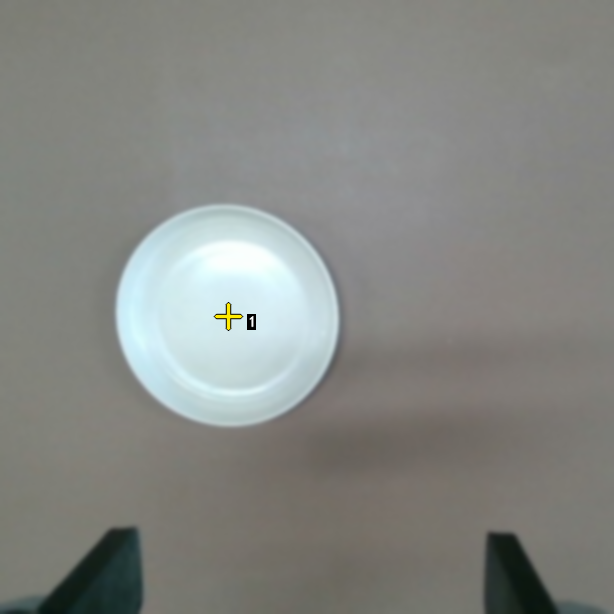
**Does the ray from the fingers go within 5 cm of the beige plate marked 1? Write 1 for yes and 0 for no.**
0

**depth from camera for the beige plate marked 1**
54.4 cm

